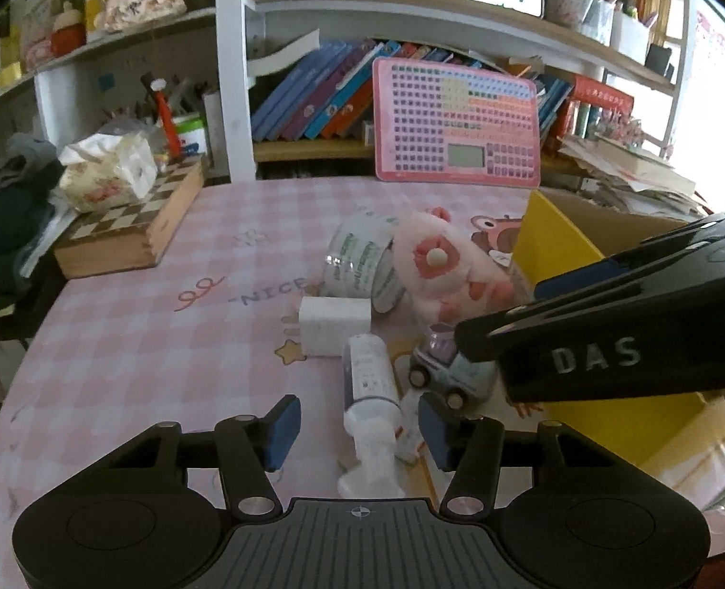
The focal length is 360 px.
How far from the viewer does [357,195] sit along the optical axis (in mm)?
496

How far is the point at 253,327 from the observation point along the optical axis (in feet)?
0.944

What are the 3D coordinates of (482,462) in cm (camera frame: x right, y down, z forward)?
(2.8, 3.9, 7.3)

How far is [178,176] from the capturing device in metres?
0.445

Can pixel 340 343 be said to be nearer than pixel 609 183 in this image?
Yes

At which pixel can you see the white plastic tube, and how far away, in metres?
(368,378), 0.205 metres

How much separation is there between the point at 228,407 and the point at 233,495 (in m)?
0.183

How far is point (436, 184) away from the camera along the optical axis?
0.555 meters

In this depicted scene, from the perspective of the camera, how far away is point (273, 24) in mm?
584

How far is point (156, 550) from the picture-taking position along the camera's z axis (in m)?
0.040

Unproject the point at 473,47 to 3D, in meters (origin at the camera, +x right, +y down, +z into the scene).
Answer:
(0.243, -0.549, 0.622)

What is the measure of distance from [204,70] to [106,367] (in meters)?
0.678

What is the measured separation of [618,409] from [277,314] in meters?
0.271

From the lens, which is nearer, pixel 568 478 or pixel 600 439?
pixel 568 478

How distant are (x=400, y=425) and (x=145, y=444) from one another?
0.142 metres

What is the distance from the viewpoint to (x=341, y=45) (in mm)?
496

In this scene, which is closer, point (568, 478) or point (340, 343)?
point (568, 478)

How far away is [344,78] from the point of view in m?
0.527
